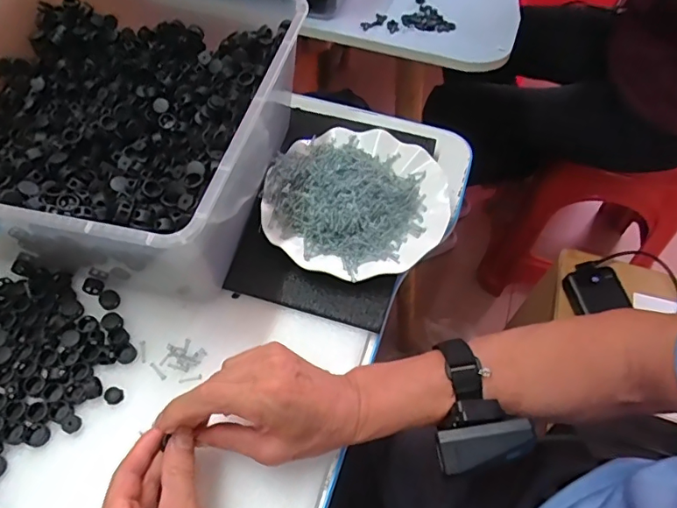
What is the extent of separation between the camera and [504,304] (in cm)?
123.6

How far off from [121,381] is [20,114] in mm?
293

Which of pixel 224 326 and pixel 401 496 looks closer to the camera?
pixel 224 326

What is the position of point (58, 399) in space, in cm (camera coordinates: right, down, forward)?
(-23.1, 12.0, 42.1)

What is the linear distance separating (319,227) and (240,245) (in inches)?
3.27

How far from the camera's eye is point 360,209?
0.492 metres

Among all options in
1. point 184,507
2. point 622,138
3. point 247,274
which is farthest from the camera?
point 622,138

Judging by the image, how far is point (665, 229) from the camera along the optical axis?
3.142 ft

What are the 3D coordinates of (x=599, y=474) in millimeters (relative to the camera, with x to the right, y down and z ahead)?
(210, 177, 399)

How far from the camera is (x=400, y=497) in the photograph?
0.539m

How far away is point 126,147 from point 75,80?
0.108 meters

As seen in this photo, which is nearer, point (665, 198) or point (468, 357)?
point (468, 357)

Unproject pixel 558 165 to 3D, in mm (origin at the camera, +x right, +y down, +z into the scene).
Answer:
(380, -152, 861)

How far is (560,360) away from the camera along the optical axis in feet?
1.231

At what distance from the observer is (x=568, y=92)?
31.79 inches

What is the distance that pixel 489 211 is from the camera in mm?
1222

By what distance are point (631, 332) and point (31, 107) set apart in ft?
1.925

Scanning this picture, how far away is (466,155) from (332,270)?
0.791 ft

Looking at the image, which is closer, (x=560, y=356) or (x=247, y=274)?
(x=560, y=356)

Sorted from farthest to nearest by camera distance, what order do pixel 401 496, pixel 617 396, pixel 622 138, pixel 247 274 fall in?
pixel 622 138, pixel 401 496, pixel 247 274, pixel 617 396

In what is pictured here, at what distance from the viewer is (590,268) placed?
70.3 cm

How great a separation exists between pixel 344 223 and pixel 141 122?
0.234 meters

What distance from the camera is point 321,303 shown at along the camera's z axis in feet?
1.520
